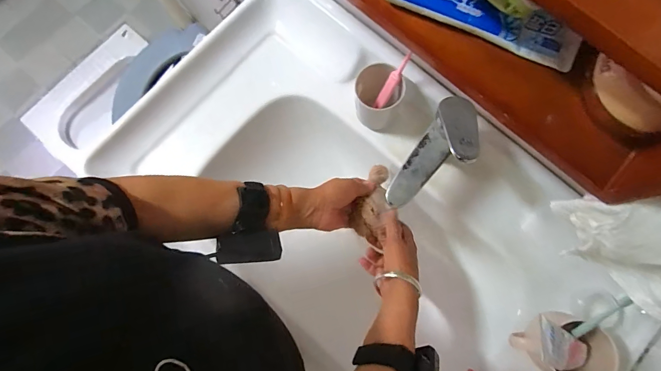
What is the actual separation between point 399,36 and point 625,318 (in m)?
0.54

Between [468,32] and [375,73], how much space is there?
0.25 meters

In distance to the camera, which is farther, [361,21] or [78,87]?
[78,87]

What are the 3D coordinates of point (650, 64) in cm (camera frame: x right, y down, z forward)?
(15.5, -5.9, 16.3)

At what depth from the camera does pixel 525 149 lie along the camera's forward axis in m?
0.51

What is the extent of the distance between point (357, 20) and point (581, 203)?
42.2 cm

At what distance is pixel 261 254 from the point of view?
0.42 metres

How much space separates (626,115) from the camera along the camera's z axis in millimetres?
238

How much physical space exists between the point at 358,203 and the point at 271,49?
326mm

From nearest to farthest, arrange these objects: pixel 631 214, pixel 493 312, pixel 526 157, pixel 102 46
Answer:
pixel 631 214 < pixel 526 157 < pixel 493 312 < pixel 102 46

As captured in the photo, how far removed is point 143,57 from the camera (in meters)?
1.60

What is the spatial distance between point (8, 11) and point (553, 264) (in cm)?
224.4

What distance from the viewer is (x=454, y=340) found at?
22.15 inches

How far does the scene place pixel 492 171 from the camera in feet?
1.80

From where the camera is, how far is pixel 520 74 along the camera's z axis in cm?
28.0

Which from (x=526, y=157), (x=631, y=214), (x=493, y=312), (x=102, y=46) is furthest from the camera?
(x=102, y=46)

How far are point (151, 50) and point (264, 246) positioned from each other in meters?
1.51

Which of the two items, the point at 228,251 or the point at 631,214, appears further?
the point at 228,251

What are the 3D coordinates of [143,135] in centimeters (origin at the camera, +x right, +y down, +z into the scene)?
(-30.4, -8.3, 60.9)

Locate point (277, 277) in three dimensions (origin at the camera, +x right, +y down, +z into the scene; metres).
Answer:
(-0.106, 0.190, 0.754)

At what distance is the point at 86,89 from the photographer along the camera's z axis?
164.6 cm

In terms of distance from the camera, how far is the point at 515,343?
49.0 centimetres

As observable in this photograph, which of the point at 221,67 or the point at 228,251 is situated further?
the point at 221,67
